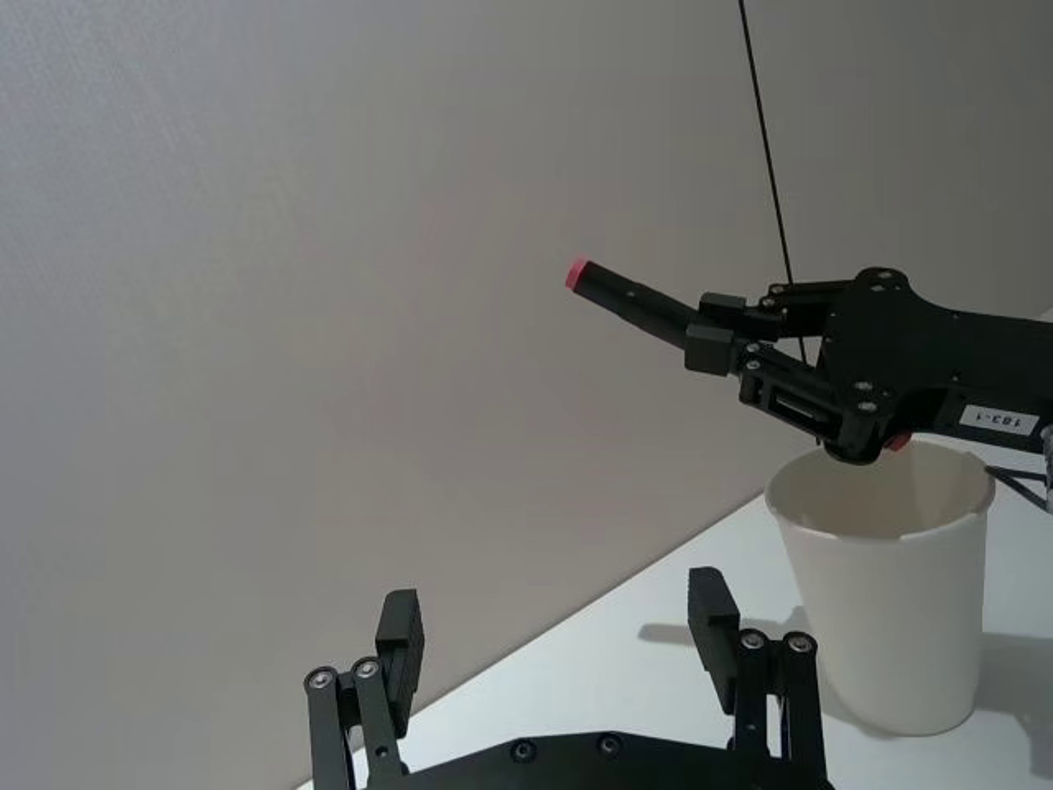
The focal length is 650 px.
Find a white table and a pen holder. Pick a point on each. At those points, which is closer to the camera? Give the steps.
White table: pixel (611, 657), depth ≈ 38.3 cm
Pen holder: pixel (887, 609), depth ≈ 25.4 cm
Compare the depths: 25.4 < 38.3
Answer: pen holder
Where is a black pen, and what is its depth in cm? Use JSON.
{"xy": [635, 300], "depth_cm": 25.0}
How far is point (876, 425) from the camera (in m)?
0.202
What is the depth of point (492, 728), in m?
0.354
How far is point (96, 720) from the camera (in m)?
0.304
